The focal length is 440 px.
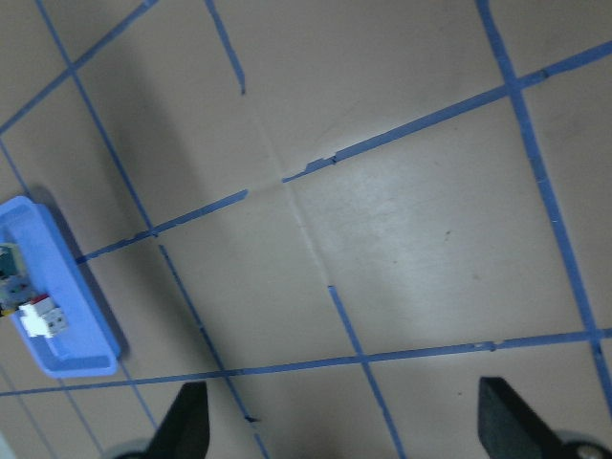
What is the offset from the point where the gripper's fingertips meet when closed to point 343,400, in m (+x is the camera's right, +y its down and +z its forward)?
(0.032, 0.169, 0.423)

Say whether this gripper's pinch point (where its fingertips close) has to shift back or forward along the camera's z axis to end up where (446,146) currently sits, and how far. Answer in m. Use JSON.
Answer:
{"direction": "forward", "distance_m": 0.253}

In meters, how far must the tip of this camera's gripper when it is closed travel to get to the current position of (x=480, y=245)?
0.314

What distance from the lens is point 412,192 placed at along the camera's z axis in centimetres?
44.2

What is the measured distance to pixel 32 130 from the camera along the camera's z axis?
673mm

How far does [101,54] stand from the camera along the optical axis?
0.559 m

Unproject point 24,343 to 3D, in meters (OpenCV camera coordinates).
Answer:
(-0.615, 0.251, 0.942)

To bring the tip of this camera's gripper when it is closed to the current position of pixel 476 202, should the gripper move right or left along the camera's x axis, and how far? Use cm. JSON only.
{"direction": "right", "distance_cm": 14.5}

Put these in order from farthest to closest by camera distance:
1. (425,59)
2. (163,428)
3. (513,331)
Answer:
(513,331)
(425,59)
(163,428)

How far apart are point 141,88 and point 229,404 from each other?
1.574 feet

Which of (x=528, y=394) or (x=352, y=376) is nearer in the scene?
(x=528, y=394)

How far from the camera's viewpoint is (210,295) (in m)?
0.624

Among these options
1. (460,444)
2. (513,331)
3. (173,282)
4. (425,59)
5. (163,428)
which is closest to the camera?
(163,428)

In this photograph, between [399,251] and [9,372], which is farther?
[9,372]

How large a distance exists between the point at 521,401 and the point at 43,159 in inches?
29.59

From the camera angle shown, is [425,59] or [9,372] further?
[9,372]

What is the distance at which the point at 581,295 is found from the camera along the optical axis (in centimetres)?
40.5

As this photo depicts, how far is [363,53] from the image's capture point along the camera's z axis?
1.364ft

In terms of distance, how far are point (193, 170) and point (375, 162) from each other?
0.789 feet

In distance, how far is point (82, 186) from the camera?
0.667 metres

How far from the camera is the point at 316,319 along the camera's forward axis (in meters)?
0.555

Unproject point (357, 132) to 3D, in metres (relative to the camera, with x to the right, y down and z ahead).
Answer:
(0.046, -0.095, 0.446)

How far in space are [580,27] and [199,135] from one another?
0.398 m

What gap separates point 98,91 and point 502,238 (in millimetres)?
526

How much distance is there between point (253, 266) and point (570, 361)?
365 millimetres

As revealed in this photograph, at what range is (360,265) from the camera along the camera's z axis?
1.634 ft

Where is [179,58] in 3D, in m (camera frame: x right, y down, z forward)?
(-0.152, -0.194, 0.510)
